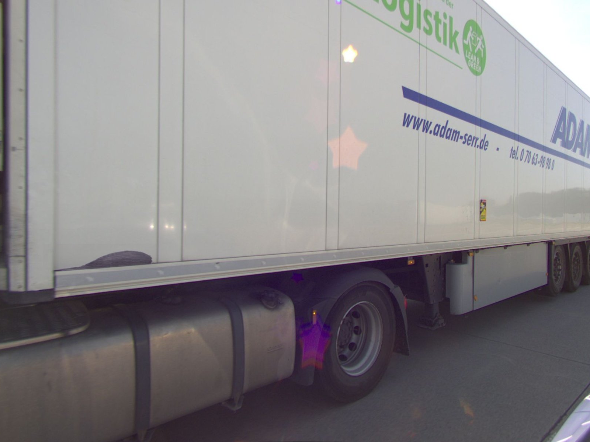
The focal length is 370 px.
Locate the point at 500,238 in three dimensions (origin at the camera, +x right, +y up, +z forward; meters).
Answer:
(2.66, -0.21, 4.69)

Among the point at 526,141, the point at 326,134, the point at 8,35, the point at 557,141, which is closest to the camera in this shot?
the point at 8,35

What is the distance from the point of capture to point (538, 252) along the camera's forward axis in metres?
5.78

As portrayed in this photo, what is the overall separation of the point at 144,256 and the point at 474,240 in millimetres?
3653

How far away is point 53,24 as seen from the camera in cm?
164

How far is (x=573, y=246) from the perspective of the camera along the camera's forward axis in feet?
23.7

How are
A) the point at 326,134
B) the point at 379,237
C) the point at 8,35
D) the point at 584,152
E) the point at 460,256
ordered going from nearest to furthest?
the point at 8,35 → the point at 326,134 → the point at 379,237 → the point at 460,256 → the point at 584,152

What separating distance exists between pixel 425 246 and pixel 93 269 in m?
2.67

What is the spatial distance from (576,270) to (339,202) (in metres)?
6.97

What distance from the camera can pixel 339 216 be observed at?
2.75 meters

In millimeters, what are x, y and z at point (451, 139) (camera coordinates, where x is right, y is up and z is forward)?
(1638, 825, 3787)

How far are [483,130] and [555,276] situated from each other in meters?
3.75

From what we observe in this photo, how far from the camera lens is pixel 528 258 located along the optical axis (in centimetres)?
548

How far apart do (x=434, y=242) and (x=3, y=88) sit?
3.30 meters

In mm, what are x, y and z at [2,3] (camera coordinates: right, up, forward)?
(-1208, 868, 1532)

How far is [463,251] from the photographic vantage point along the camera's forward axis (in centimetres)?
457

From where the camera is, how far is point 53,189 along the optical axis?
165 cm

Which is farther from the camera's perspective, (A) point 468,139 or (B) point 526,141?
(B) point 526,141

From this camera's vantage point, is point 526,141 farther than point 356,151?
Yes

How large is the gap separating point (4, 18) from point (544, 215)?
666 centimetres

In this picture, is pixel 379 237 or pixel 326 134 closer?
pixel 326 134

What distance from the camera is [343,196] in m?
2.80

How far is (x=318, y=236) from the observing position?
2.63 meters
